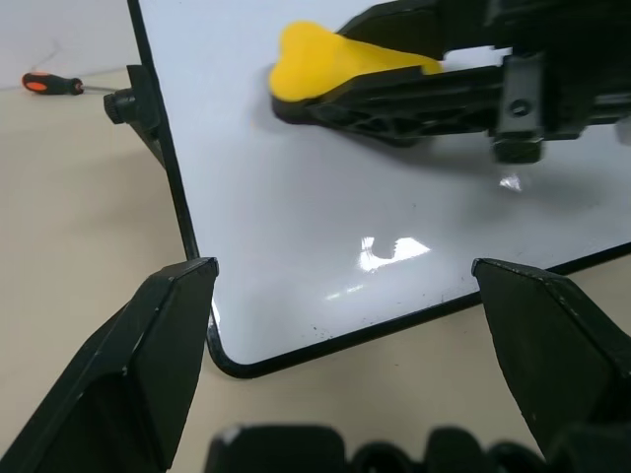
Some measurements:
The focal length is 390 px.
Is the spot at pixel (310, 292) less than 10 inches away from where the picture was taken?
Yes

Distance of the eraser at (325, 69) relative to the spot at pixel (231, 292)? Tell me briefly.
Just about 3.8 inches.

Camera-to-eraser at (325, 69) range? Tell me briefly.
Close to 6.1 inches.

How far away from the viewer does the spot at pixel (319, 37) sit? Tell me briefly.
6.3 inches from the camera.

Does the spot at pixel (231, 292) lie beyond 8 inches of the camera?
No

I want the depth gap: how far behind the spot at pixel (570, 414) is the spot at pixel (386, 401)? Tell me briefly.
Around 2.8 inches, I think.

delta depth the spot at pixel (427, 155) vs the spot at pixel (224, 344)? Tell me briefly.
The spot at pixel (427, 155) is 1.1 inches farther back.

